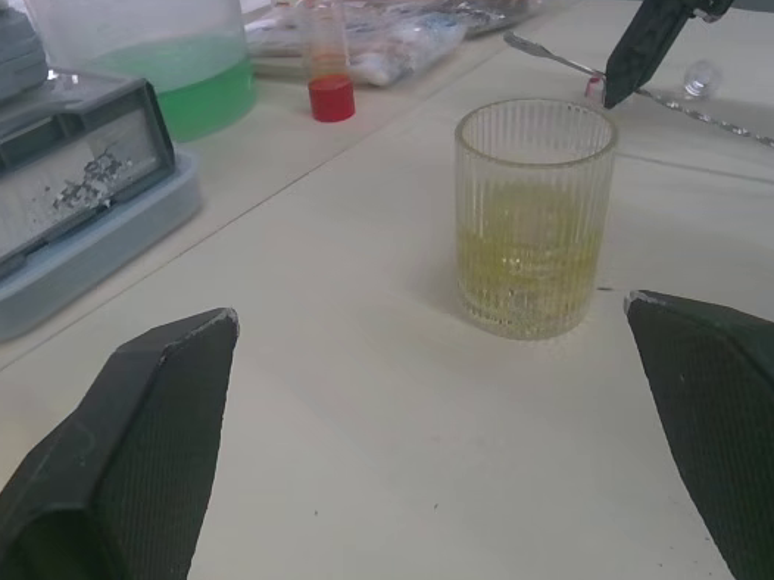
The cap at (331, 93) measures 36 mm across.
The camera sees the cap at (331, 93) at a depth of 476 mm.
